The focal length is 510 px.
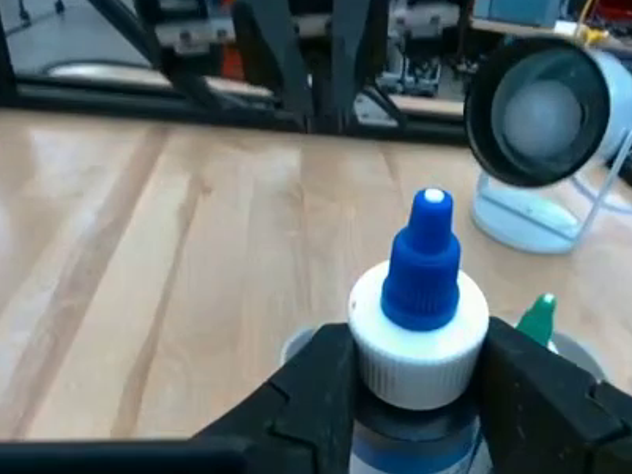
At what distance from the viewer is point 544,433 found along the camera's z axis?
6.8cm

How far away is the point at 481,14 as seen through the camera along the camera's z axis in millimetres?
1970

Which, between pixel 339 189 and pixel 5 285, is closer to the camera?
pixel 5 285

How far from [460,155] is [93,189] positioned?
1.301 ft

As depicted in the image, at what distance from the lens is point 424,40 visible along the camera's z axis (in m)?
0.30

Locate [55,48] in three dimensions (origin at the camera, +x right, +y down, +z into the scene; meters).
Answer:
(-1.544, -1.129, 3.238)

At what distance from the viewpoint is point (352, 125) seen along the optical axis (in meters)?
0.61

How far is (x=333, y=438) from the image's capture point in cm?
7.0

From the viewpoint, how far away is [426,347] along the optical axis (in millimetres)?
88

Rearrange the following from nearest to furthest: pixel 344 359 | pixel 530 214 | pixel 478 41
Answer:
pixel 344 359, pixel 530 214, pixel 478 41

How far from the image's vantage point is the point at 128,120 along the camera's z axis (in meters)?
0.59

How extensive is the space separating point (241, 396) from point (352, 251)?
16.4 centimetres

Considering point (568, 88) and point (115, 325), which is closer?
point (115, 325)

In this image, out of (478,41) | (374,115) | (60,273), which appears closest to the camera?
(60,273)

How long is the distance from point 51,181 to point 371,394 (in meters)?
0.44

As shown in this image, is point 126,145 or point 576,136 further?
point 126,145

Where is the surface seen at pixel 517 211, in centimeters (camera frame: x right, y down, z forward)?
(18.8, -2.4, 46.3)

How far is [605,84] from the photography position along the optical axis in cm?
33.2

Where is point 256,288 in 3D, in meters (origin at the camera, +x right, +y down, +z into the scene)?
(-0.041, 0.036, 0.362)

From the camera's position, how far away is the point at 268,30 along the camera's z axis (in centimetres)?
26.1

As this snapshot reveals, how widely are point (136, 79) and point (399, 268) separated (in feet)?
2.07

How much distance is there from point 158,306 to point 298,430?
0.29 m

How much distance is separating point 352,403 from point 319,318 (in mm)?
253
